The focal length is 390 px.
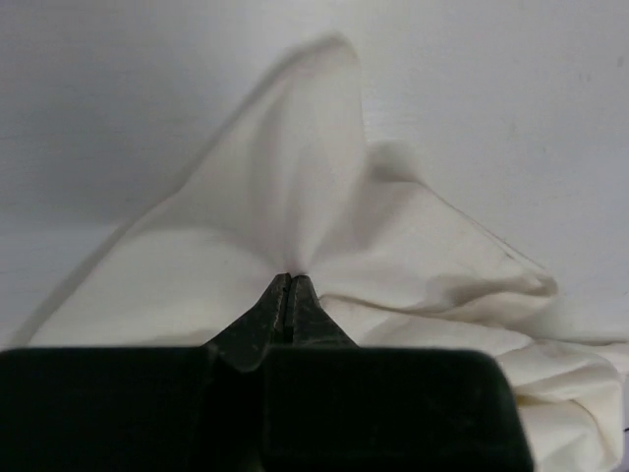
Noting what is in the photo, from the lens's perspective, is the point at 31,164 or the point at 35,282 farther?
the point at 35,282

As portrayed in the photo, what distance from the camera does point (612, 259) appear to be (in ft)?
0.903

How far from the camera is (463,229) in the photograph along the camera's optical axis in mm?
212

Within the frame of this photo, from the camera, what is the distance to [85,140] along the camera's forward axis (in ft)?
0.448

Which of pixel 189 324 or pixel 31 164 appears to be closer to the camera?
pixel 31 164

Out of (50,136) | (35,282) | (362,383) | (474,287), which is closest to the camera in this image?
(362,383)

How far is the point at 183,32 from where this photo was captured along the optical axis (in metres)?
0.125

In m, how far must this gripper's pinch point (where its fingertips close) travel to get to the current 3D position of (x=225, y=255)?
0.047

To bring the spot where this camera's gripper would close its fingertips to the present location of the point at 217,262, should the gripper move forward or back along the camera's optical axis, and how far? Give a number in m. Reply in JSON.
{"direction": "forward", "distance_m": 0.034}

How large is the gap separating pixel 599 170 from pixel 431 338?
0.447 feet

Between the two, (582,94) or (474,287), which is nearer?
(582,94)

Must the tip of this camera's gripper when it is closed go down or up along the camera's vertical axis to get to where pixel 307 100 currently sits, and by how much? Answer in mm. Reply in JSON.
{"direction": "up", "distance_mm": 70}

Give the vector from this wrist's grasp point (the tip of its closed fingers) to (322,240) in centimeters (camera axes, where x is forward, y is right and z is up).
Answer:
(3.3, 1.3, 1.6)

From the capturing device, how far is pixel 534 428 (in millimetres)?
305

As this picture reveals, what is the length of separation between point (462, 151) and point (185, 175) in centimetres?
12.8

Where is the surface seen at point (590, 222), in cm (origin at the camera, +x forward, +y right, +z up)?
(24.3, 18.1, 1.1)

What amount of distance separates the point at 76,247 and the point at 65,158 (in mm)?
40

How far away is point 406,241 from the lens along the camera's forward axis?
0.199 m

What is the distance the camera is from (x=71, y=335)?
0.187 meters

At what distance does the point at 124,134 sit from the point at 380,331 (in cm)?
17.7

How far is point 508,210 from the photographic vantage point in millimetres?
217

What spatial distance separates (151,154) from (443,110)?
12.3cm

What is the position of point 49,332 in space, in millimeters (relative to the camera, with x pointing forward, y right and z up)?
(183, -124, -45)

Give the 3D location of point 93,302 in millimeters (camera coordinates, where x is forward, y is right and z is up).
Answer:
(179, -100, -29)

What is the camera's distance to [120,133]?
0.139 meters

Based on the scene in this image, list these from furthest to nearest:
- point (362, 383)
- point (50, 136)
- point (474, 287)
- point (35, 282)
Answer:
point (474, 287), point (35, 282), point (50, 136), point (362, 383)

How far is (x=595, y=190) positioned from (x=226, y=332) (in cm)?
23.8
